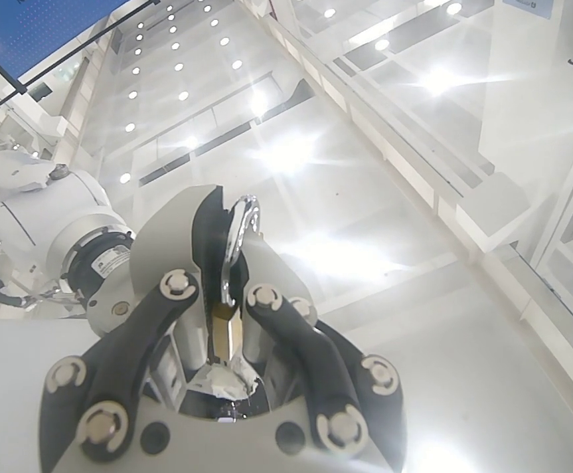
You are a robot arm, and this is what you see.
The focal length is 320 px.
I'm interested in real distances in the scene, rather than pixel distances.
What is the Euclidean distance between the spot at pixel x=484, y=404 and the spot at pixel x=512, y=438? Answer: 0.47 m.
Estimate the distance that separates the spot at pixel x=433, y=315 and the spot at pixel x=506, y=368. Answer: 1.11 m.
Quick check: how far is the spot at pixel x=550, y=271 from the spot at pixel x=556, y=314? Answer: 0.96 m.
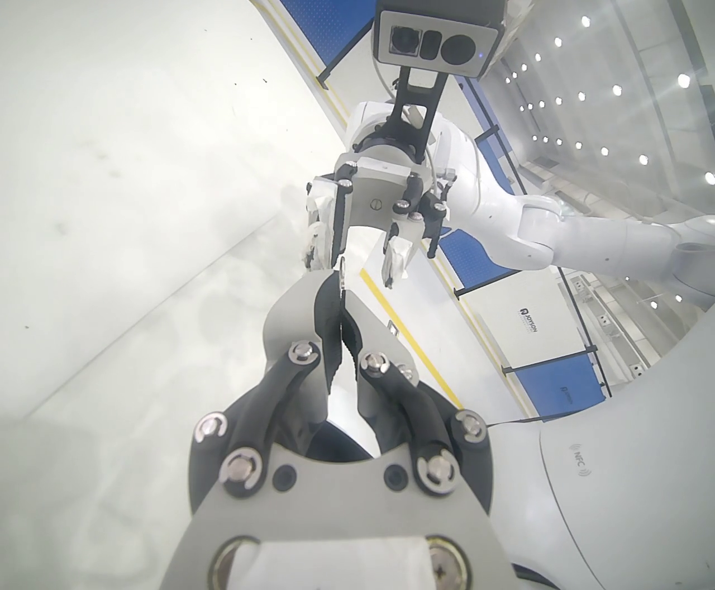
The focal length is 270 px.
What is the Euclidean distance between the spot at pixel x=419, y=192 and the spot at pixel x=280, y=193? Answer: 0.25 m.
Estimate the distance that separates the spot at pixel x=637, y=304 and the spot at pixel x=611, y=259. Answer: 5.98 m.
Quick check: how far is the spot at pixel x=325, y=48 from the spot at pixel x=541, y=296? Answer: 3.66 m.
